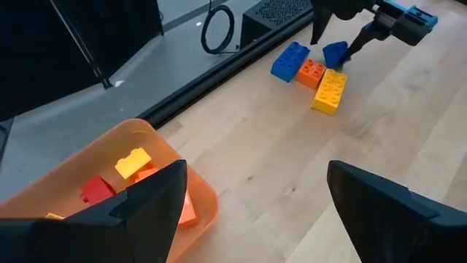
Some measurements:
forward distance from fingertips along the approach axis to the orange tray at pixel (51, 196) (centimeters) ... 7.9
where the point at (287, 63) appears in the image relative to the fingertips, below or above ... above
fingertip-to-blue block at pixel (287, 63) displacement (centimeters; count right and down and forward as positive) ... [+6.5, -3.5, +26.0]
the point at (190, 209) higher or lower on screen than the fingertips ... lower
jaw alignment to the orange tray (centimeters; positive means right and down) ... [-17.4, +6.8]
